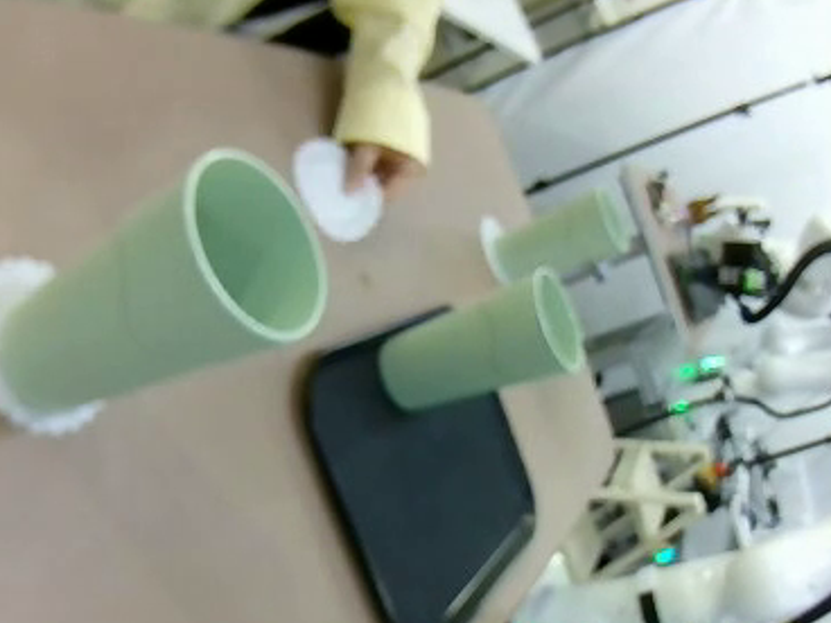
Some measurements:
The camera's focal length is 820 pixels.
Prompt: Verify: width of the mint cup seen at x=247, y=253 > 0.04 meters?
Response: Yes.

